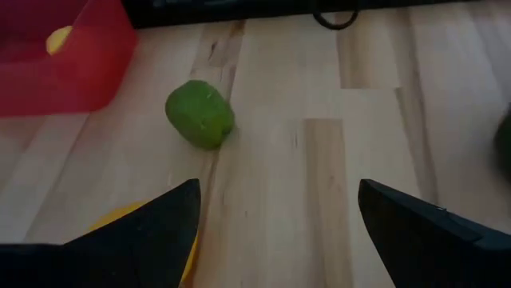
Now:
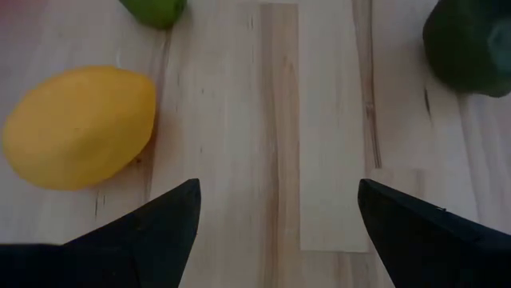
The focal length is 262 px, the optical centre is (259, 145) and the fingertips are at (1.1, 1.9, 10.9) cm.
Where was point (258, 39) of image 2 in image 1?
[302, 157]
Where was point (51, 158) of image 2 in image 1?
out of view
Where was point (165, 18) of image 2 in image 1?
[213, 140]
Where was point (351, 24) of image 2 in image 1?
[403, 137]
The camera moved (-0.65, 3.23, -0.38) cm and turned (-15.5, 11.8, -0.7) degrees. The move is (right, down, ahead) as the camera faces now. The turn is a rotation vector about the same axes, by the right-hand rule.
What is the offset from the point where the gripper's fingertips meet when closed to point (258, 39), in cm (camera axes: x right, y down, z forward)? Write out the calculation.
Match in image 1: (302, 157)
Lens distortion: small
With the camera's turn undone = (302, 157) rotated by (15.5, -11.8, 0.7) degrees = (248, 85)
Disparity in y = 85 - 39 = 46 px
Pixels from centre = 85 - 145 = -60 px
Depth = (focal length * move down - pixels from centre * move ahead) / disparity = (262 * 3.23 - (-60) * (-0.38)) / 46 = (846.26 - 22.8) / 46 = 823.46 / 46 = 17.9 cm
Right of the camera = (x - centre x) * depth / focal length = (258 - 259) * 17.9 / 262 = -0.1 cm
Down from the camera = (y - centre y) * depth / focal length = (39 - 145) * 17.9 / 262 = -7.2 cm
From the fingertips = (right, down, depth) - fingertips = (-0.1, -7.2, 17.9) - (1.1, 1.9, 10.9) = (-1.2, -9.1, 7.0) cm
Would closing now pinch that exact spot? no
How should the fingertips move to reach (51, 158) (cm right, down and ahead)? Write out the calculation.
Match in image 1: out of view, so can't triangulate
Depth ≈ 11.4 cm
Right of the camera ≈ -9.2 cm
Down from the camera ≈ 0.6 cm
From the fingertips = (right, down, depth) - fingertips = (-9.2, 0.6, 11.4) - (1.1, 1.9, 10.9) = (-10.3, -1.3, 0.5) cm
Would closing now pinch that exact spot? no
